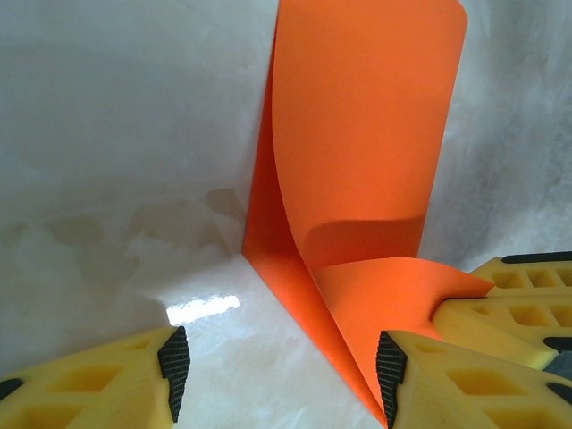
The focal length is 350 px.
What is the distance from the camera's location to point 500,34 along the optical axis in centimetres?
17.5

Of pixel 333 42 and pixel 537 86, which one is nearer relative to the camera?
pixel 333 42

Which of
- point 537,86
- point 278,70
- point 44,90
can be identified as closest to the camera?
point 44,90

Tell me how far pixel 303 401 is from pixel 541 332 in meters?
0.091

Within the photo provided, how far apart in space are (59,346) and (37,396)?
2.3 centimetres

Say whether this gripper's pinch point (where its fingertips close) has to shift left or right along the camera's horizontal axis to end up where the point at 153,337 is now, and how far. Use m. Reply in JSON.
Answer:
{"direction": "left", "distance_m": 0.031}

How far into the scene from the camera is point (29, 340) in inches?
2.97

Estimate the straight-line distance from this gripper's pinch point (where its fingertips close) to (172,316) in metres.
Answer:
0.031

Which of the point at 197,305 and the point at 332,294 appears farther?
the point at 332,294

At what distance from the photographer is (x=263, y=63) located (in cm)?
9.6

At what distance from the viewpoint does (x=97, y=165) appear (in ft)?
0.251

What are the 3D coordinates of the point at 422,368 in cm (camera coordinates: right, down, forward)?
(2.8, 3.0, 6.8)

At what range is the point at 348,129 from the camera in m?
0.121

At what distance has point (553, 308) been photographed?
0.129 metres

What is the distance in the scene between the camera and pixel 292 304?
124mm

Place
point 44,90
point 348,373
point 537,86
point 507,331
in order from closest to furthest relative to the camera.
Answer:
point 44,90
point 507,331
point 348,373
point 537,86

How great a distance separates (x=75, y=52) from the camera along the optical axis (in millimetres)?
69

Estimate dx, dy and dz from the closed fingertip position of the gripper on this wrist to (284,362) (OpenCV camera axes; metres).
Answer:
(0.001, 0.019, 0.035)

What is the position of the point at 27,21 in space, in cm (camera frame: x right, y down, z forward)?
(-4.6, -3.6, 6.4)

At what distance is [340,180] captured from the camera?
0.125 m

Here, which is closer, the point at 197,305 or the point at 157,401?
the point at 157,401

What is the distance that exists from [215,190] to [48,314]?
4.8 centimetres

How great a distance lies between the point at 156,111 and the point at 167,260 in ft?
0.122

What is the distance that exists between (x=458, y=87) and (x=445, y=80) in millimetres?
15

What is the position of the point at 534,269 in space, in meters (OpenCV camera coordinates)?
(0.107, 0.022, 0.147)

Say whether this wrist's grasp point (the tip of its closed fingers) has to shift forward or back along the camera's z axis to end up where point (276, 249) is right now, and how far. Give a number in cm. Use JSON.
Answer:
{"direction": "forward", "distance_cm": 2.0}
